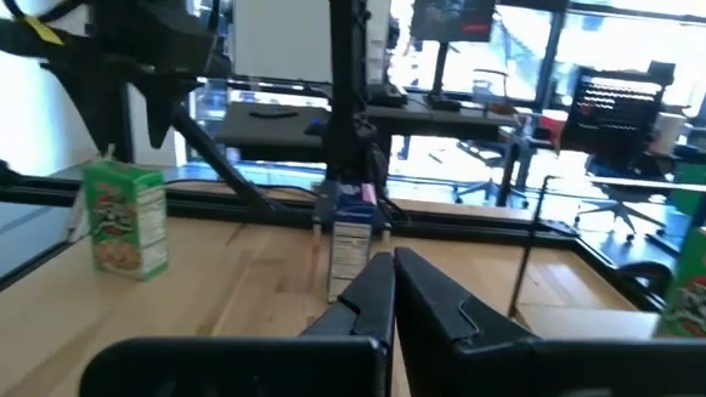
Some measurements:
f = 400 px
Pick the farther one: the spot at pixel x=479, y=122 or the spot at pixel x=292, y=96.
The spot at pixel x=292, y=96, by depth.
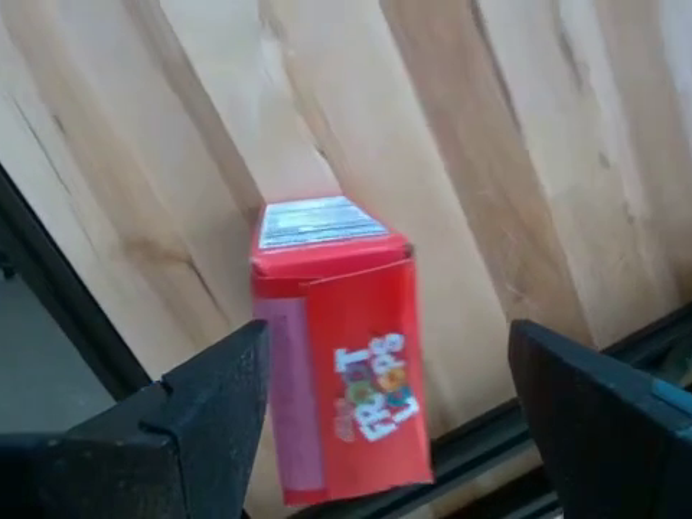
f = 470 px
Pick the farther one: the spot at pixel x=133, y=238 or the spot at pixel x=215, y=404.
The spot at pixel x=133, y=238, by depth.
